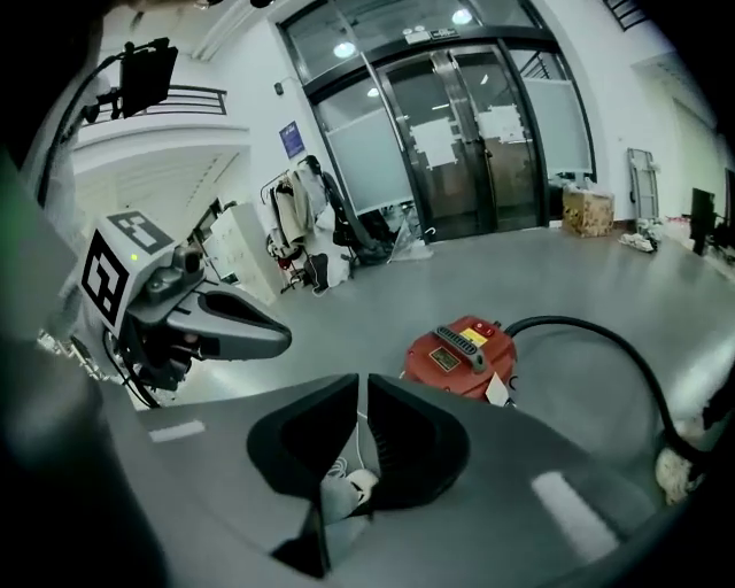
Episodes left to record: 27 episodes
Please compare the vacuum cleaner at pixel x=462, y=355 and the coat rack at pixel x=304, y=219 and say which is nearer to the camera. The vacuum cleaner.
I'd like the distance from the camera to the spot at x=482, y=188. 1.70 metres.
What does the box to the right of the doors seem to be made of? Cardboard
Next: depth of the spot at x=316, y=252 minus depth of the spot at x=457, y=260. 0.61 metres.
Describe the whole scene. The view shows a large indoor room with a smooth grey floor, white walls and dark-framed glass double doors. Clothes hang on a rack to the left of the doors, and a cardboard box sits to the right. Black gripper jaws are in the foreground, with another gripper carrying black-and-white square markers on the left and a red machine with a black hose on the floor.
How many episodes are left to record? 27 episodes
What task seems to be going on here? A pair of grippers seems to be getting used for a floor-cleaning job.
